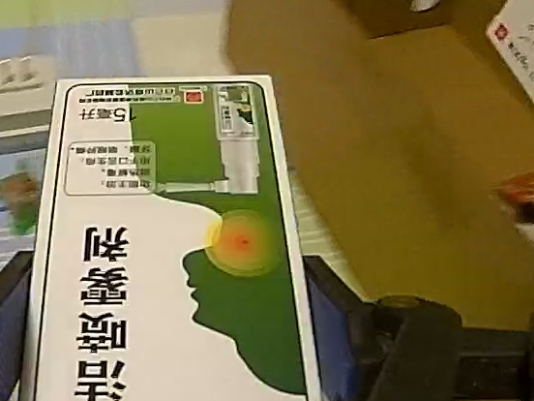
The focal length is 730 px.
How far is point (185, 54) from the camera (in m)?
0.520
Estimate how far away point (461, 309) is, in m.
0.279
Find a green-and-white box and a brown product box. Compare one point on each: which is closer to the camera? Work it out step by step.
Green-and-white box: at (171, 336), depth ≈ 11.5 cm
Brown product box: at (408, 122), depth ≈ 29.8 cm
Compare the depths: 11.5 < 29.8
Answer: green-and-white box
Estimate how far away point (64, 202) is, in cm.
13.7
